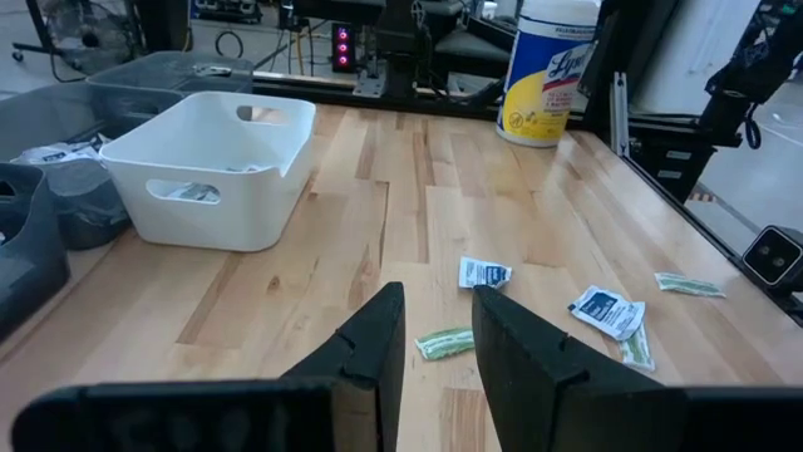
Compared to the white packet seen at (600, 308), is the dark bin seen at (34, 269) more to the left or to the right in this photo?
Answer: left
Will moving the gripper forward by 8.8cm overshoot the white packet at the fingertips? True or false?
Answer: false
